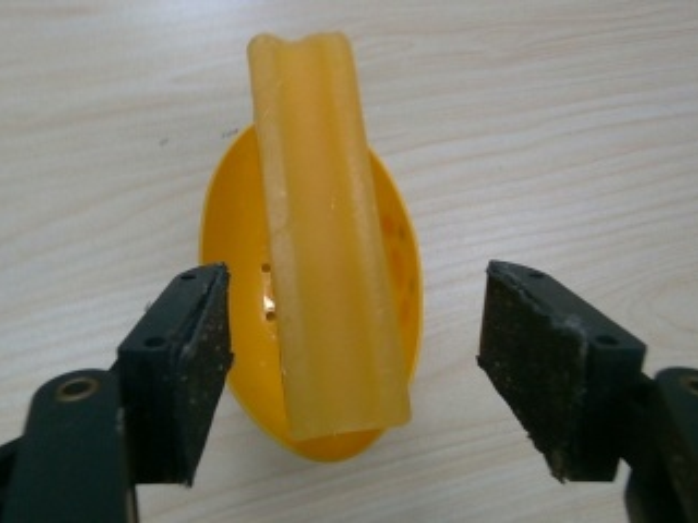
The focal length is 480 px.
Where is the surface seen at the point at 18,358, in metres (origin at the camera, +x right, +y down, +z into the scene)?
(-0.138, 0.041, 0.188)

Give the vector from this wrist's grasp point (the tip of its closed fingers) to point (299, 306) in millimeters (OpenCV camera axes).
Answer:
(-15, 4, 5)

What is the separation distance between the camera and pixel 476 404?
8.40 inches

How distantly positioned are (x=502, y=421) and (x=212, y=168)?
0.179m

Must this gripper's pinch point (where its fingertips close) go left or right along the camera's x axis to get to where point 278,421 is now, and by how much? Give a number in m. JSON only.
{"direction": "left", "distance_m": 0.025}

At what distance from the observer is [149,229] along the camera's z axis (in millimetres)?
215

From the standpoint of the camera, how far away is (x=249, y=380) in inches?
6.09

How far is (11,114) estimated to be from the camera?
22.2 centimetres

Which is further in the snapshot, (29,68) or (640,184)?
(640,184)

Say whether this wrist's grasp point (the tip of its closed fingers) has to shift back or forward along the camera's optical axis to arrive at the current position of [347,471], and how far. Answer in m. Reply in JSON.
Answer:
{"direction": "forward", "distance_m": 0.082}

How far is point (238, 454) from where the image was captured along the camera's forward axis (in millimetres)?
191

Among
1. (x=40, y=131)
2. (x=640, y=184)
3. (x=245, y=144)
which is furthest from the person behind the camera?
(x=640, y=184)

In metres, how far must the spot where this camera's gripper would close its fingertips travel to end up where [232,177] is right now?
0.079

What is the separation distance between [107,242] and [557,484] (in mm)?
225

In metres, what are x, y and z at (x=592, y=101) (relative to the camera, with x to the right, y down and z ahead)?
(0.139, -0.092, 0.280)

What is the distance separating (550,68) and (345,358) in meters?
0.248

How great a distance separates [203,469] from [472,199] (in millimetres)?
178

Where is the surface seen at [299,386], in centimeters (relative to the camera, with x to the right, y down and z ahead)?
(-1.2, 3.0, 11.4)

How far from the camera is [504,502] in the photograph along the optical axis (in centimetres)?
20.2

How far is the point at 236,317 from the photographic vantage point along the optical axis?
0.533ft

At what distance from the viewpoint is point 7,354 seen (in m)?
0.188

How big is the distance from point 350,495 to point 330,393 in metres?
0.103

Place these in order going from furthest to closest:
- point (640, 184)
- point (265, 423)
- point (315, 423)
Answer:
point (640, 184)
point (265, 423)
point (315, 423)

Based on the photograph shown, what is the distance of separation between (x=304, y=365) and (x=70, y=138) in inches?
7.36

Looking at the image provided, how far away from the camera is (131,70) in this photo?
241 mm

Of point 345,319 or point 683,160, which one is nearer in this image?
point 345,319

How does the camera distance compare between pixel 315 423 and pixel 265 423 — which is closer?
pixel 315 423
